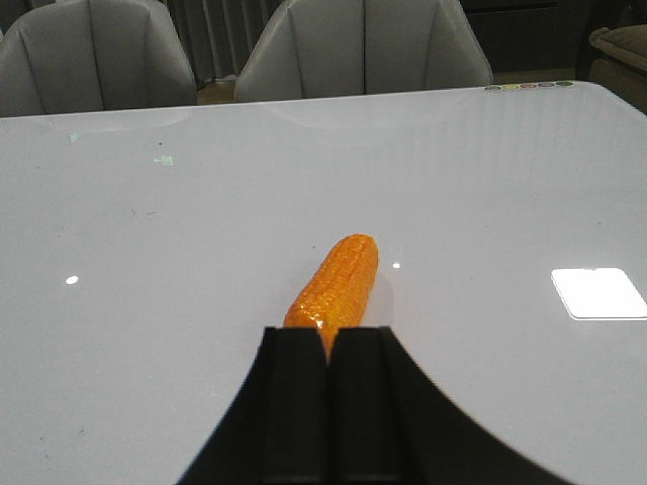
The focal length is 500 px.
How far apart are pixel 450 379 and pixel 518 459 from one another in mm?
262

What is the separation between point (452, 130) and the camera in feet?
2.225

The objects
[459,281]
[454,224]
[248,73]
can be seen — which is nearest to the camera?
[459,281]

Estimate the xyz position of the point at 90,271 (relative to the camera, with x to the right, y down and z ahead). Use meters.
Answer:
(-0.207, 0.036, 0.452)

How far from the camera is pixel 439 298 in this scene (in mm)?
383

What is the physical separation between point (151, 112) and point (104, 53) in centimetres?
39.1

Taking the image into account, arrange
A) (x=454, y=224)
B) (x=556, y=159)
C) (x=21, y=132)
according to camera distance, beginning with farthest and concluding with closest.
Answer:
1. (x=21, y=132)
2. (x=556, y=159)
3. (x=454, y=224)

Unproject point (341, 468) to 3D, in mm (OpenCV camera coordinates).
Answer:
(3, 36, 75)

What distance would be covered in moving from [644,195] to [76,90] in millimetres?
1118

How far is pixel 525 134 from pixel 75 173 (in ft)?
1.912

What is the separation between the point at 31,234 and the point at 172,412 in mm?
310

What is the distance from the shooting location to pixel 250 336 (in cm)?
36.4

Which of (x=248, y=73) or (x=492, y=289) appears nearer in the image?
(x=492, y=289)

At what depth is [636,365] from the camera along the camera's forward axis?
31.5 centimetres

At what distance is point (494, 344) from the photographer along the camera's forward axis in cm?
33.9

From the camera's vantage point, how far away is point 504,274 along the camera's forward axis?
402 mm

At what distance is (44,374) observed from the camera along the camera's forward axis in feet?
1.138

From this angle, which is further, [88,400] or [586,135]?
[586,135]

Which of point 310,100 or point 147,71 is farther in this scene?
point 147,71

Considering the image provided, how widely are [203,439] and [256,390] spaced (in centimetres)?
23.1

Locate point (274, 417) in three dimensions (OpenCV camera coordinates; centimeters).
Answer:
(-0.8, 3.1, 8.2)

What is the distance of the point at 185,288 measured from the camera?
420 millimetres

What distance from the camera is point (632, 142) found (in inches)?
23.55
